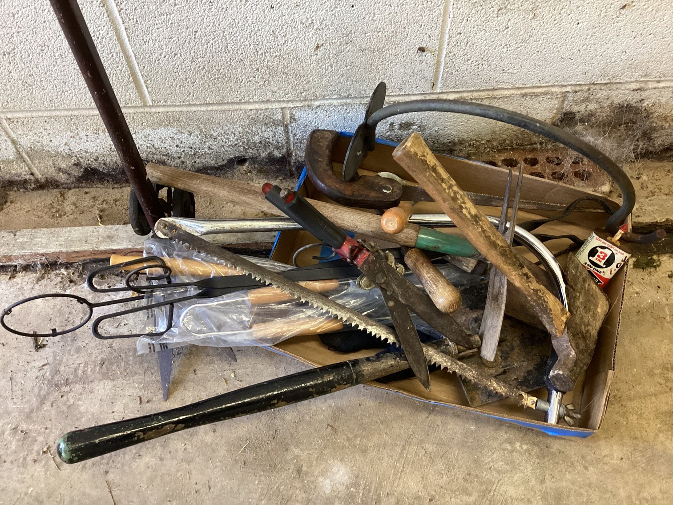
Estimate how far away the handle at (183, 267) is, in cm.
84.8
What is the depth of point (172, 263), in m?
0.84
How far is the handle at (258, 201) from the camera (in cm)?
84.9
